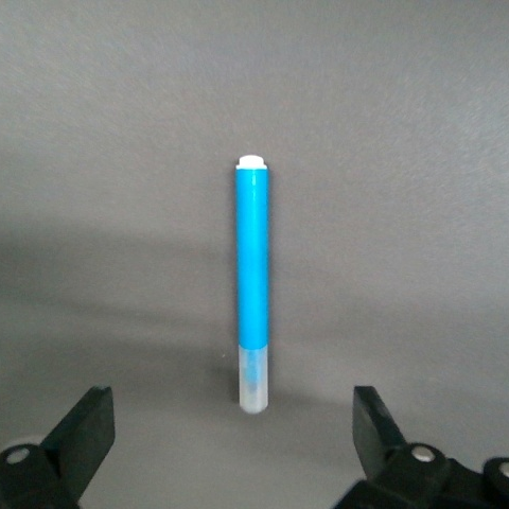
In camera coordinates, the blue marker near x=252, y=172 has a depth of 8 in.
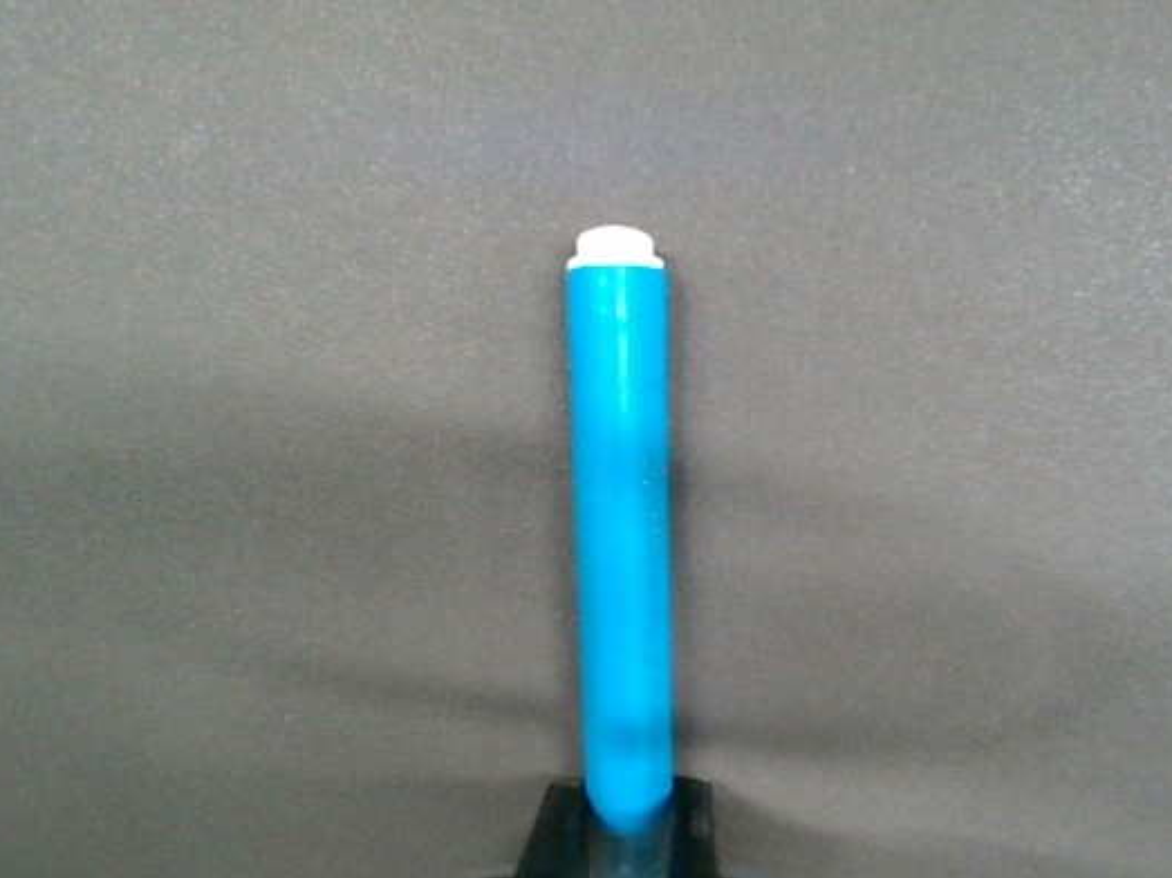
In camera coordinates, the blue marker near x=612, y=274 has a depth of 5 in.
